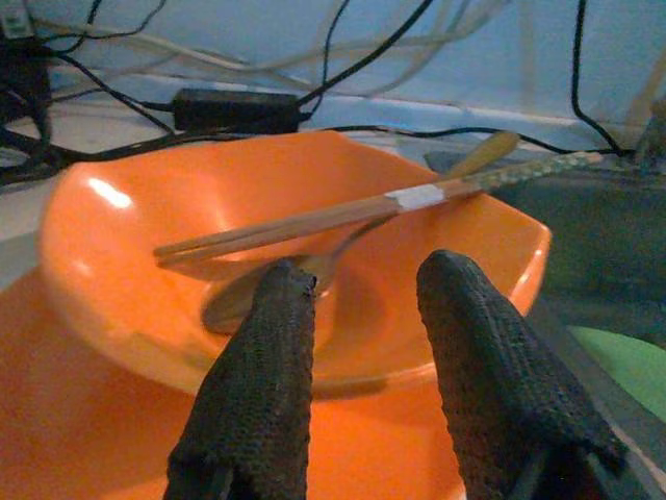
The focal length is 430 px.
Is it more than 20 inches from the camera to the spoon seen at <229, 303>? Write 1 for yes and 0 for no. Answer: 0
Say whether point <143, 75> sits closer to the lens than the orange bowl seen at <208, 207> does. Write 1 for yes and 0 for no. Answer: 0
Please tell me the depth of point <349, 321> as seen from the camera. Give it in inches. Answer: The z-distance from the camera to point <349, 321> is 7.8 inches.
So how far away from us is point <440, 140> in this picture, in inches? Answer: Relative to the camera, point <440, 140> sits at a depth of 19.4 inches.
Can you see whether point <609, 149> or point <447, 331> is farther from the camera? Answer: Of the pair point <609, 149> and point <447, 331>, the one farther out is point <609, 149>.
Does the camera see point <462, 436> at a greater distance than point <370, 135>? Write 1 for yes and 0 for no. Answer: 0
